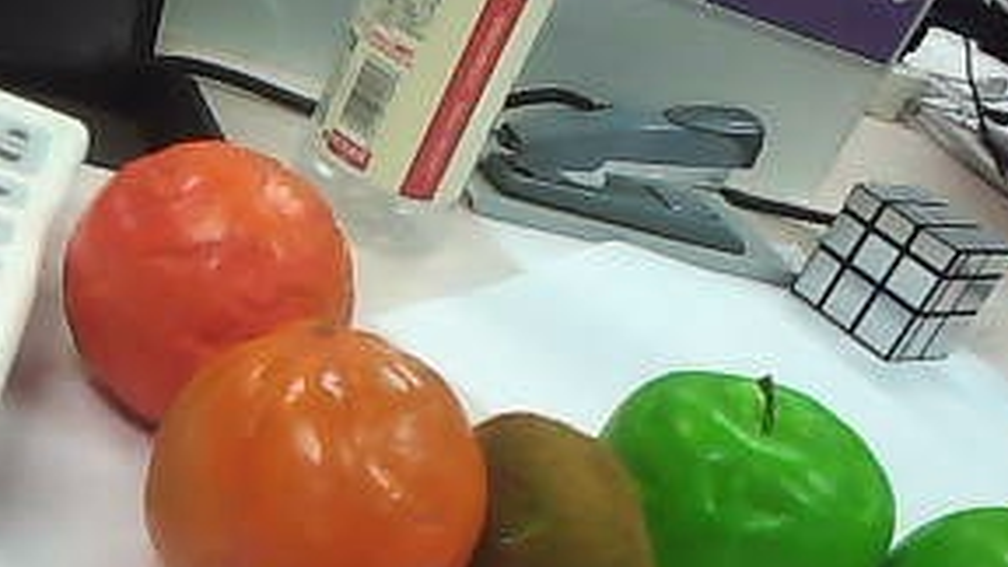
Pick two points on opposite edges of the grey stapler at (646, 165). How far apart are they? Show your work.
Real size ≈ 5.6 cm
Opposite edges: (629, 238), (659, 112)
Size in pixels = √((659 - 629)² + (238 - 112)²) = 130 px
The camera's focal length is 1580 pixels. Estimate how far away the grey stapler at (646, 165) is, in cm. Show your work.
Distance = focal length · real size / size in pixels = 1580 · 5.6 / 130 = 68.1 cm
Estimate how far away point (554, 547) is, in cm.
36.5
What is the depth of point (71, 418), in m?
0.419
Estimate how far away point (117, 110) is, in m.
0.616
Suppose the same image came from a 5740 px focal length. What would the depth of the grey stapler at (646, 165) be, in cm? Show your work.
Distance = focal length · real size / size in pixels = 5740 · 5.6 / 130 = 247.3 cm
